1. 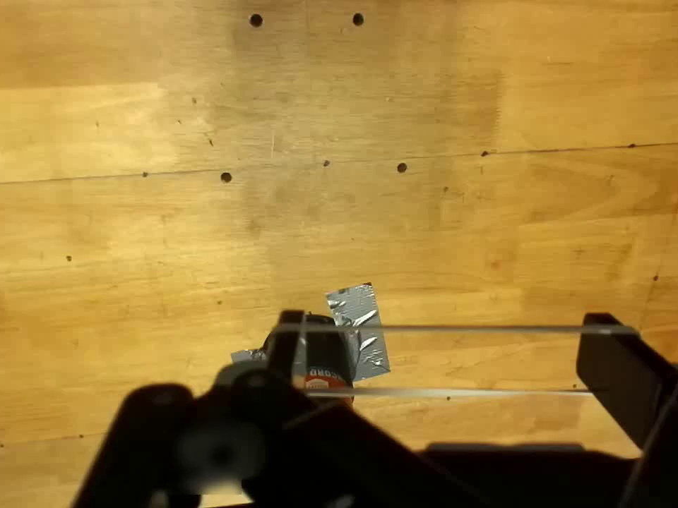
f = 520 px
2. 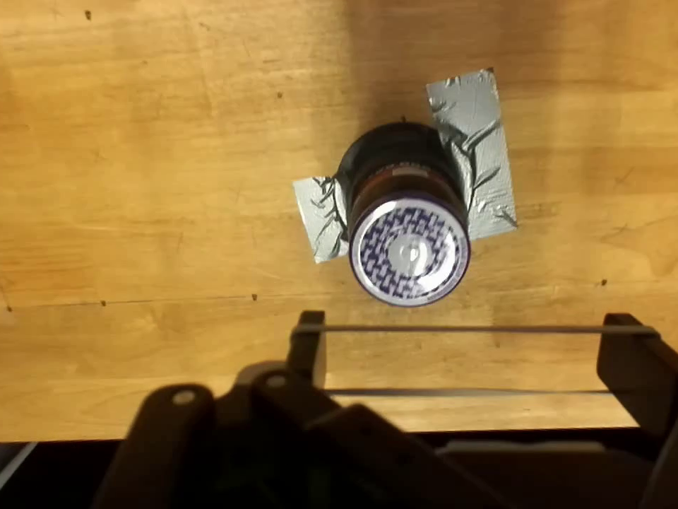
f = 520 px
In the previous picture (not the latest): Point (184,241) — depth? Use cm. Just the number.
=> 48.9
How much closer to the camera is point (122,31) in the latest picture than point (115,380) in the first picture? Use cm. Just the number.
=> 18.0
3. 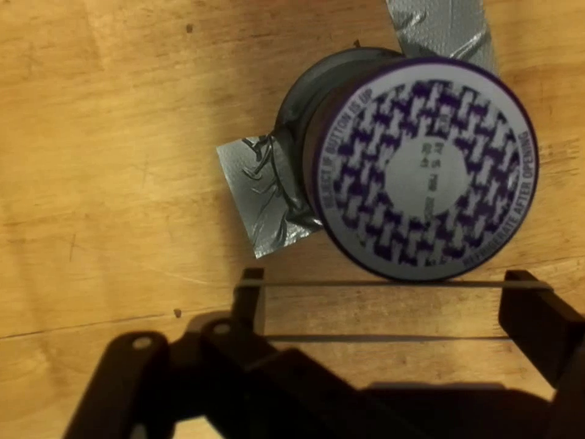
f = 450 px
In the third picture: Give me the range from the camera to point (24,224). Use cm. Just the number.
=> 27.6
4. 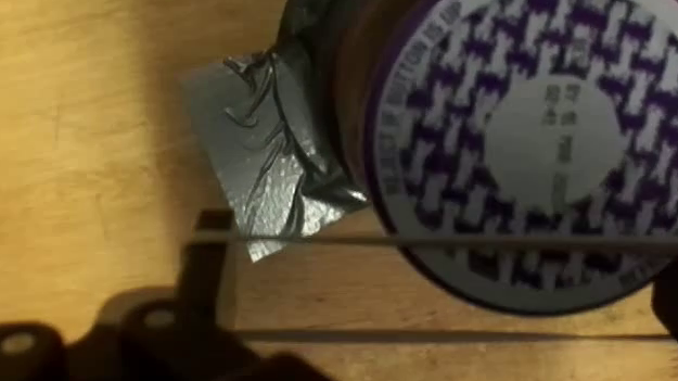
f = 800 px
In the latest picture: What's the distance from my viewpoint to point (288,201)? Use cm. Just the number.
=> 28.1
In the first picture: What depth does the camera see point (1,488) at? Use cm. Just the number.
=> 61.7
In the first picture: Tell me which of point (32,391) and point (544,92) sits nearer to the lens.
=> point (544,92)
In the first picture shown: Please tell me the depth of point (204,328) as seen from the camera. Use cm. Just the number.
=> 53.8
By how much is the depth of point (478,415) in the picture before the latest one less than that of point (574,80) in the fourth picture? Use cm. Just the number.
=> 5.3
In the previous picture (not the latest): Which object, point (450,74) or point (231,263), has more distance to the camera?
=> point (231,263)
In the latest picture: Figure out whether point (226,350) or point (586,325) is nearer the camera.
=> point (226,350)
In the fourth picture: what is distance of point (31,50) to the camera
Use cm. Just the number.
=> 26.3
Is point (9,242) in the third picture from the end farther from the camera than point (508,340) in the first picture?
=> No.
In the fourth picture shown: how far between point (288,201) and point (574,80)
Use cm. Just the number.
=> 15.5
